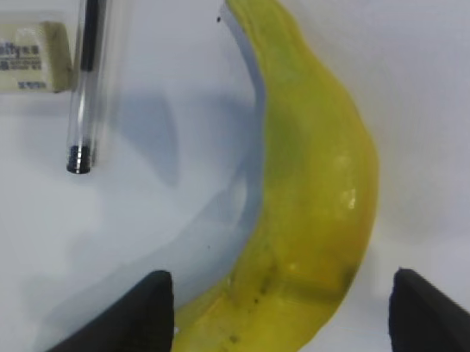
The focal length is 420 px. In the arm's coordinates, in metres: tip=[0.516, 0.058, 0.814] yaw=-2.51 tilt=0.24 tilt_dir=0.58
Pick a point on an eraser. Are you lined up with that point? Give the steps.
Eraser: pixel (31, 55)
Going straight down, the gripper lands at: (282, 301)
Offset right in the picture ≈ -0.088 m
Offset up in the picture ≈ 0.064 m
Picture right, in the arm's axes = (cos(yaw), sin(yaw)) = (cos(-2.51), sin(-2.51)) = (-0.807, -0.590)
Picture up, in the arm's axes = (-sin(yaw), cos(yaw)) = (0.590, -0.807)
Move = offset right * picture right + offset up * picture up = -0.088 * (-0.807, -0.590) + 0.064 * (0.590, -0.807) = (0.109, 0.000) m
New position = tip + move = (0.516, 0.058) + (0.109, 0.000) = (0.625, 0.058) m
Distance to move = sqrt(0.109^2 + 0.000^2) = 0.109 m
Lined up (within 0.02 m)? 0.109 >= 0.02, so no
